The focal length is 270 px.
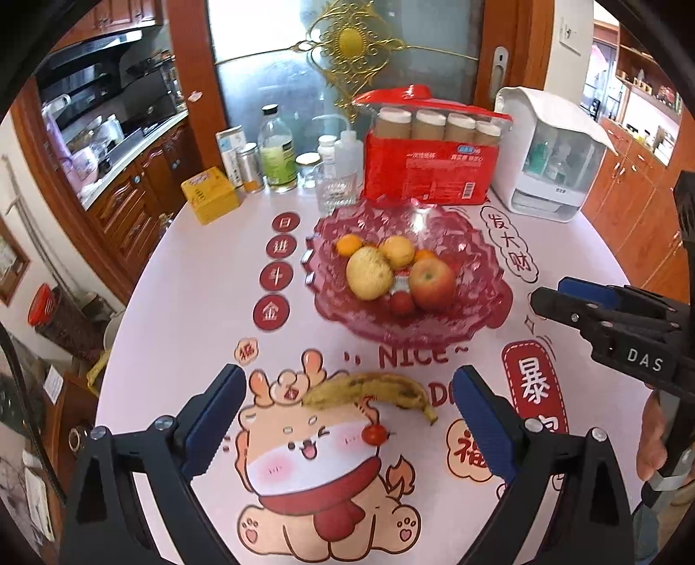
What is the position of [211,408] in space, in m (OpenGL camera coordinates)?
(-0.047, -0.040, -0.080)

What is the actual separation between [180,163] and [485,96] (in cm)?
181.3

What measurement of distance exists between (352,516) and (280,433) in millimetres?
127

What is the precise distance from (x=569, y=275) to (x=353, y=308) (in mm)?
450

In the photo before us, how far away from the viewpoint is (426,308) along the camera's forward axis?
0.34m

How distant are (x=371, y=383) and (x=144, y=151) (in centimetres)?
165.1

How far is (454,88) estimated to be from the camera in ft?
1.45

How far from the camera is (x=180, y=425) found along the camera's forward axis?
6.8 centimetres

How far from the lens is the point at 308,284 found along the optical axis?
1.001 feet

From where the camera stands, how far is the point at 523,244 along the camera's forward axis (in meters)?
0.45

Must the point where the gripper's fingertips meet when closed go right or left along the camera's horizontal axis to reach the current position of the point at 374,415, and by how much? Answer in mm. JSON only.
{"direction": "right", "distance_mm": 33}

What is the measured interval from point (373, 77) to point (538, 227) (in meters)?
0.50

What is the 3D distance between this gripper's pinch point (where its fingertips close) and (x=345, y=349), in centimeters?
20.4

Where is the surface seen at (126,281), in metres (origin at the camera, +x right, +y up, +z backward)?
(-1.044, 0.060, -0.956)

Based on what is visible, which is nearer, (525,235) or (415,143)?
(415,143)

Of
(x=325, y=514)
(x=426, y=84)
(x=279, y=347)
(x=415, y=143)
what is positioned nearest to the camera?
(x=325, y=514)

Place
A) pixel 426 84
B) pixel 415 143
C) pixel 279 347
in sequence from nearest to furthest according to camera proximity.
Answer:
pixel 279 347, pixel 415 143, pixel 426 84

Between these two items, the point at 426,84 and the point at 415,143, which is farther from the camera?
the point at 426,84

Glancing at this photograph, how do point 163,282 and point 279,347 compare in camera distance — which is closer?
point 279,347

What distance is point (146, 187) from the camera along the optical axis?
1.11m

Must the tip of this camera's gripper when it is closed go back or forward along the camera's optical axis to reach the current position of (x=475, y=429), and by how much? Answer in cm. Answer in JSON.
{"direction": "back", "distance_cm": 4.7}

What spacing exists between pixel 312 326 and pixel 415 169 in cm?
32.1

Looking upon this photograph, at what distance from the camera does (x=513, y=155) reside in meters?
0.42

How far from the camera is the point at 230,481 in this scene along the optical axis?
23.1 cm

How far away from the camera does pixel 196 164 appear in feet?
5.28

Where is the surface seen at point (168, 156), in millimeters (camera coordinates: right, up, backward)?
(-1135, 883, -1266)

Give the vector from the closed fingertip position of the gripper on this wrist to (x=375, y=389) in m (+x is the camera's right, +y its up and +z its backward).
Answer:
(0.032, -0.065, -0.139)
